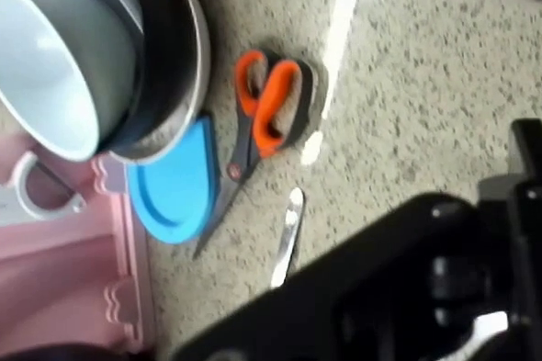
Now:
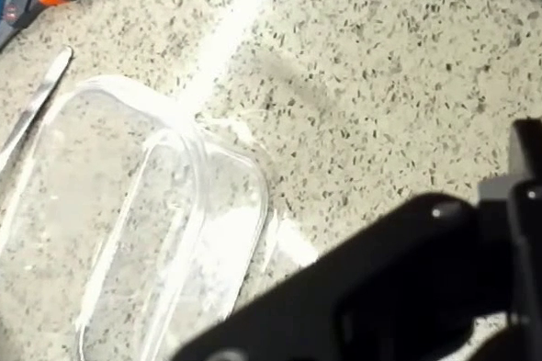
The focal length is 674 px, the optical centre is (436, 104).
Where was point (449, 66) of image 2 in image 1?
out of view
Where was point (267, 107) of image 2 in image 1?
hidden
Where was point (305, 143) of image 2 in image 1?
out of view
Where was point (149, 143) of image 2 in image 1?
hidden
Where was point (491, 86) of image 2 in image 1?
out of view
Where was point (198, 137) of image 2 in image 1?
hidden
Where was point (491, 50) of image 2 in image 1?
out of view
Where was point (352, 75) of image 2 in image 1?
out of view
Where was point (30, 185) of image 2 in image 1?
hidden
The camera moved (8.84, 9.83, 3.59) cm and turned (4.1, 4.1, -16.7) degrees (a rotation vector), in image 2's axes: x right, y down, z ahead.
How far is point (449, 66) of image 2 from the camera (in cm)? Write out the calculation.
In image 1: out of view, so can't triangulate
Depth by eye ≈ 31.6 cm
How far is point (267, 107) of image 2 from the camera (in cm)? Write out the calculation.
In image 1: hidden, so can't triangulate
Depth by eye ≈ 36.3 cm
